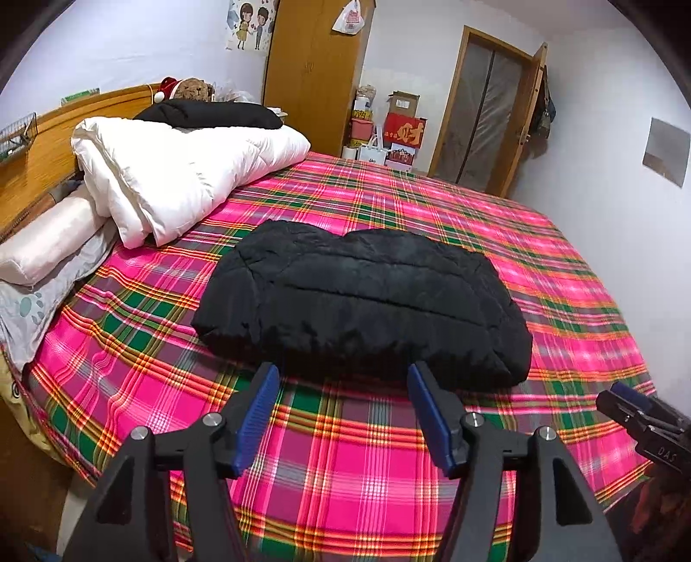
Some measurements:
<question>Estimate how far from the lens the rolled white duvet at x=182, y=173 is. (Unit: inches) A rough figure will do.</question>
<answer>20</answer>
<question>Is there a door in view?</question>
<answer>yes</answer>
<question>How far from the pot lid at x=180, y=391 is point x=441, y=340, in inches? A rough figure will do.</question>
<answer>pot lid not visible</answer>
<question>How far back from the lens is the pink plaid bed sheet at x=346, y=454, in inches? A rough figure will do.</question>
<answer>11</answer>
